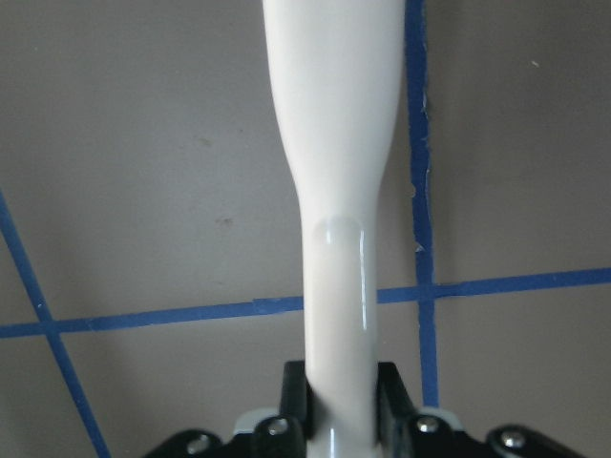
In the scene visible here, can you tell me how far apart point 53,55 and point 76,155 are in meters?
0.050

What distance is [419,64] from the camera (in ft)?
0.683

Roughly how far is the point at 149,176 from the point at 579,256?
23.9 cm

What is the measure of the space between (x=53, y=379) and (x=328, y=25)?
29.8 centimetres

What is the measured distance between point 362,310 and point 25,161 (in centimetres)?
21.1

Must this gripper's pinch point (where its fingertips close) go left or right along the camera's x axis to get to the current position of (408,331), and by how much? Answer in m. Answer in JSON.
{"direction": "right", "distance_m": 0.048}

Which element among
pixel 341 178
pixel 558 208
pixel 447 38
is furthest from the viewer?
pixel 558 208

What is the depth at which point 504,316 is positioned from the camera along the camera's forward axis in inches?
10.14

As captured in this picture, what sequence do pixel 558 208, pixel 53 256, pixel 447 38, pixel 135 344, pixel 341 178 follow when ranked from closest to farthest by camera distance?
pixel 341 178 < pixel 447 38 < pixel 558 208 < pixel 53 256 < pixel 135 344

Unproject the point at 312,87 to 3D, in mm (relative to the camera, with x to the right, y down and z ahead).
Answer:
(0, -43, 136)

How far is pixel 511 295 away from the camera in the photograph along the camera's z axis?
9.92 inches

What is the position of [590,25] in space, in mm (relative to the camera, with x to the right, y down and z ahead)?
(126, -90, 197)

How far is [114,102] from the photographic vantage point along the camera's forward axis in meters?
0.225

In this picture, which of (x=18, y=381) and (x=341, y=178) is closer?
(x=341, y=178)

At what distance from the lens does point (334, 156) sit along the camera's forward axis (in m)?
0.137

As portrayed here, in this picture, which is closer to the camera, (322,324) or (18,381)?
(322,324)

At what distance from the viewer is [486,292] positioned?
25.2 centimetres

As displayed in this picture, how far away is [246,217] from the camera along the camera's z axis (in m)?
0.245

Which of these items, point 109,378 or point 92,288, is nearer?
point 92,288

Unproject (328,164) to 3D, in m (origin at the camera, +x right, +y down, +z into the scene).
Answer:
(0.006, -0.019, 0.138)

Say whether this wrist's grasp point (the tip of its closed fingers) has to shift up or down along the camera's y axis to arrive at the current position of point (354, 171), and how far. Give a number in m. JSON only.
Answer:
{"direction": "up", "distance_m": 0.077}

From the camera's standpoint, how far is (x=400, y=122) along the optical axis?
21.9 cm

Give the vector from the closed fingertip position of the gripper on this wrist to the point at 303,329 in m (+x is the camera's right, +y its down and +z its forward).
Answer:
(-0.016, 0.004, 0.111)

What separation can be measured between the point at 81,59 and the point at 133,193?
7.1 cm

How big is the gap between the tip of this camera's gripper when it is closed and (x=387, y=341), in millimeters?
116

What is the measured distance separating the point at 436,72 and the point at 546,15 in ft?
0.172

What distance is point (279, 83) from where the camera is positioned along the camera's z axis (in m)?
0.142
